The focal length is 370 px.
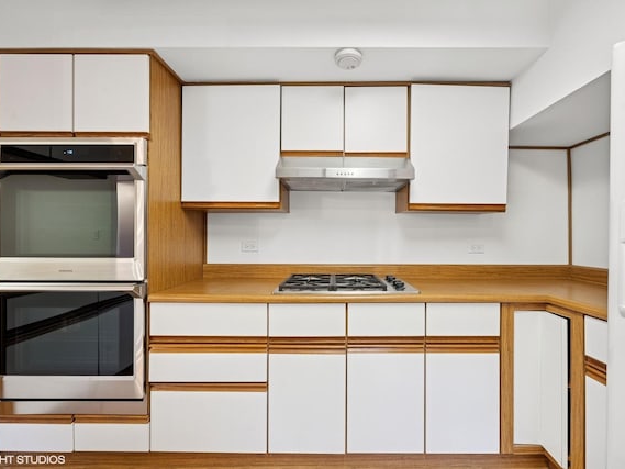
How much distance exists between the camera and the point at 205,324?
182 cm

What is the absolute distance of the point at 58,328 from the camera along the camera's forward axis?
5.92 ft

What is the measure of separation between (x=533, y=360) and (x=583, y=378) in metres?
0.29

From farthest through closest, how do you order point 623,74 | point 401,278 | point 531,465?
point 401,278 → point 531,465 → point 623,74

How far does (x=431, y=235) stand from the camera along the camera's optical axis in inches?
97.9

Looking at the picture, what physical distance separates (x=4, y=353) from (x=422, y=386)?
2030mm

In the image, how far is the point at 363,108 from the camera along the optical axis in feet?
7.05

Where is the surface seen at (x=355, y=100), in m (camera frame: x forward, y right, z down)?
(2.15, 0.26, -0.79)

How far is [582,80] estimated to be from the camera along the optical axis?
4.85 feet

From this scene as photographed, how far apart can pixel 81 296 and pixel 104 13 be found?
53.6 inches

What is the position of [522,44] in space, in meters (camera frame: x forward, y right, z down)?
(1.74, 1.02, -0.92)

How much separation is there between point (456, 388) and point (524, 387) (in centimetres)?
34

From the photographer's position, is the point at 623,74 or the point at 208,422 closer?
the point at 623,74

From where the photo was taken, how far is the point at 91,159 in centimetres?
179

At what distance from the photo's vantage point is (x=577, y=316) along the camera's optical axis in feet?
5.03

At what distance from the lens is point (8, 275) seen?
180cm

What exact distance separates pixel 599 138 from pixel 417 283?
4.67ft

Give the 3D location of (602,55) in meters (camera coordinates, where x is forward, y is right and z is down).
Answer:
(1.37, 1.12, -0.69)

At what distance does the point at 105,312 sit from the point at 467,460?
1.92 m

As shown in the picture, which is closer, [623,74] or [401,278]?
[623,74]

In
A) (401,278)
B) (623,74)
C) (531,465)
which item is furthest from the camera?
(401,278)

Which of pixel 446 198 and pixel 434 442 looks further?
pixel 446 198

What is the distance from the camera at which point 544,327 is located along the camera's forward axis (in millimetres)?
1747
